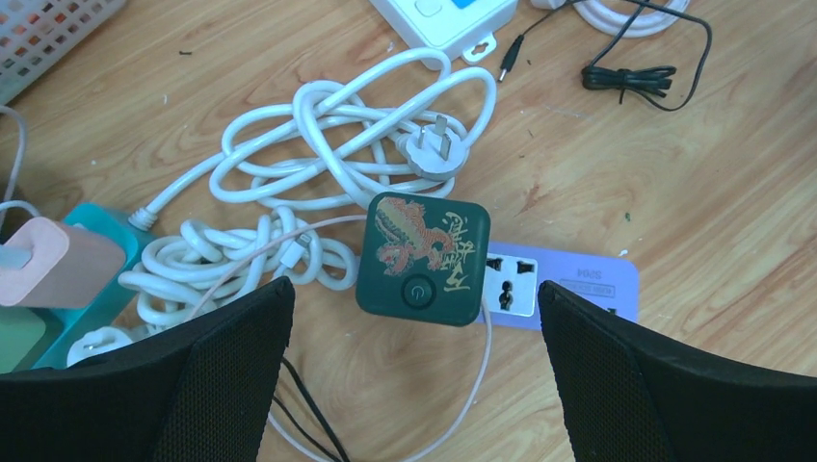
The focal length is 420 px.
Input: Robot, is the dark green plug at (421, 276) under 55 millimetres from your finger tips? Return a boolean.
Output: True
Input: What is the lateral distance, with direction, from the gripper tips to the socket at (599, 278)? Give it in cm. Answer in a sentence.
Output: Centering the tool tip on the socket at (599, 278) calls for a sideways translation of 10.8 centimetres to the right.
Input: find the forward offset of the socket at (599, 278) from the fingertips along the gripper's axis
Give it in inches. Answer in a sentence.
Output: For the fingertips to be even with the socket at (599, 278), the arm must advance 2.3 inches.
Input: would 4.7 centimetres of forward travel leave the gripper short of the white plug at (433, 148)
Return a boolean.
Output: True
